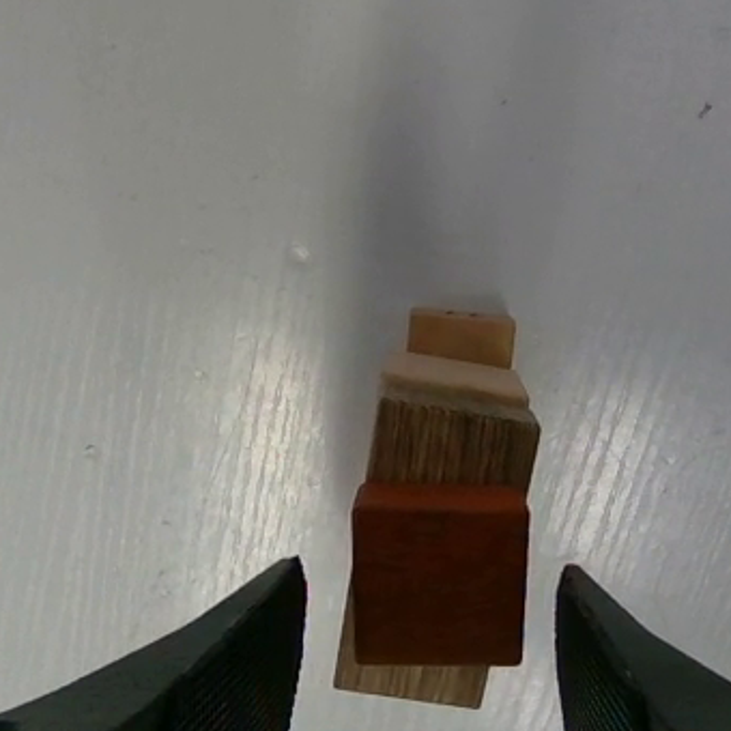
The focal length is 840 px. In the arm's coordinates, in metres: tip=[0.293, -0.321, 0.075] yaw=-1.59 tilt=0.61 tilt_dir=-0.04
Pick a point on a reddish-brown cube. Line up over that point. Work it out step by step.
Reddish-brown cube: at (441, 575)
Where the gripper would land: (425, 576)
Error right in the picture ≈ 0.002 m
Error up in the picture ≈ 0.004 m
Picture right, in the arm's axes = (cos(yaw), sin(yaw)) = (cos(-1.59), sin(-1.59)) = (-0.019, -1.000)
Picture up, in the arm's axes = (-sin(yaw), cos(yaw)) = (1.000, -0.019)
Move = error right * picture right + error up * picture up = 0.002 * (-0.019, -1.000) + 0.004 * (1.000, -0.019) = (0.004, -0.002) m
Goal = tip + move = (0.293, -0.321) + (0.004, -0.002) = (0.297, -0.323) m
Length of the move = sqrt(0.004^2 + (-0.002)^2) = 0.004 m
Already lined up (within 0.02 m)? 0.004 < 0.02, so yes
